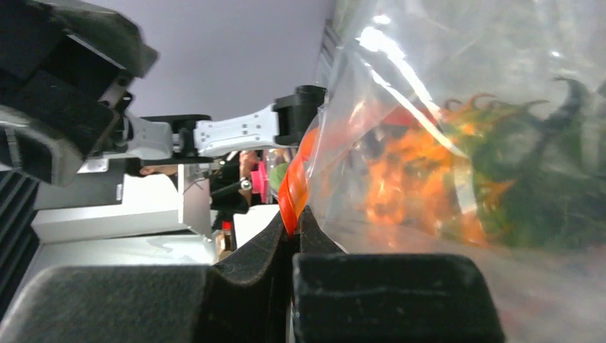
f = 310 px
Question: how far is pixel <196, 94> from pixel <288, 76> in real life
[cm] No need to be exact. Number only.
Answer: 21

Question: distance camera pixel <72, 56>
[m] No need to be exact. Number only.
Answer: 0.20

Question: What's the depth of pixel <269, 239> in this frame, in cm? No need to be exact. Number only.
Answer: 10

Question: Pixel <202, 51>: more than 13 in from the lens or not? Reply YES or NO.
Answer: YES

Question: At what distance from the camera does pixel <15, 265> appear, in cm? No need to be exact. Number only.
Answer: 259

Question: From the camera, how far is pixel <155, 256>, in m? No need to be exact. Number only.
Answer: 3.05

